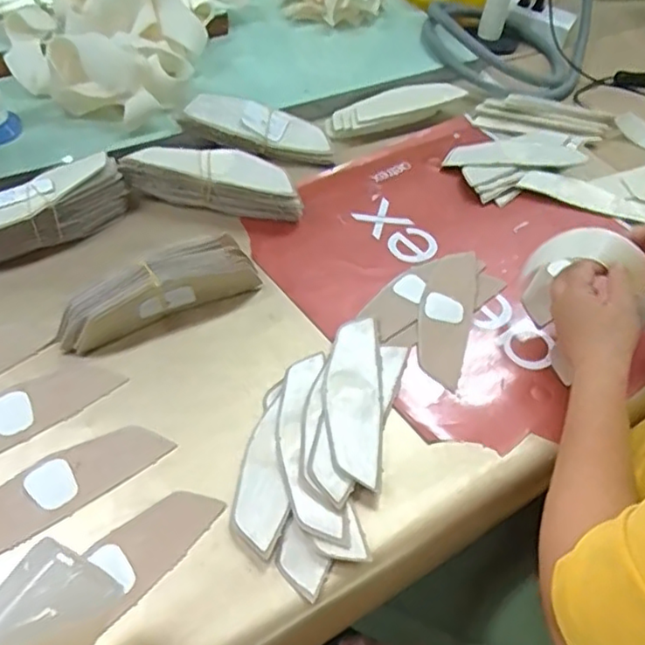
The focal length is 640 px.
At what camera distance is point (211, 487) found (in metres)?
0.503

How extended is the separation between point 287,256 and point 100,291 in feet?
0.624

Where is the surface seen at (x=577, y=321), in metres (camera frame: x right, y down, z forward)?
(0.221, -0.001, 0.558)

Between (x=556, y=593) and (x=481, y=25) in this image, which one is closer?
(x=556, y=593)

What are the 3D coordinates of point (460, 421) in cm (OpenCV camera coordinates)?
(12.1, 8.7, 56.5)

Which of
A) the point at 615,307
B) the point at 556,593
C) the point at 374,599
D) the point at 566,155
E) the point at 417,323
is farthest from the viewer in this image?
the point at 566,155

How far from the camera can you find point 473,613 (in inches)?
23.61

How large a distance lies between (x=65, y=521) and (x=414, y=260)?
1.334ft

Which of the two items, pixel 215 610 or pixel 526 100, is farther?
pixel 526 100

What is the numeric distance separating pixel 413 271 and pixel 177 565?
36.4cm

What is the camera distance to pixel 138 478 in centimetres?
50.4

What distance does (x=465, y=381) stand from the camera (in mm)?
591

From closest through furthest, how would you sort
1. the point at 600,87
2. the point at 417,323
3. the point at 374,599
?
the point at 374,599 < the point at 417,323 < the point at 600,87

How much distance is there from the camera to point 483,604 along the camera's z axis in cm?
59.7

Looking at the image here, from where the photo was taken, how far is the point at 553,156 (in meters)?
0.789

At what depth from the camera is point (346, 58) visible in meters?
0.925

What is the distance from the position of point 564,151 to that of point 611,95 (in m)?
0.210

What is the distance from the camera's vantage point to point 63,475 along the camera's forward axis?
49.7 centimetres

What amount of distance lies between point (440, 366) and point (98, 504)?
1.038ft

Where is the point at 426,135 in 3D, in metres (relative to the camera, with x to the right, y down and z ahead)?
(0.133, -0.238, 0.820)

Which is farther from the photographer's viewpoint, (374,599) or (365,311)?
(365,311)

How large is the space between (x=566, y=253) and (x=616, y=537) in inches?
12.00

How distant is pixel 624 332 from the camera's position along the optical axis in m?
0.533
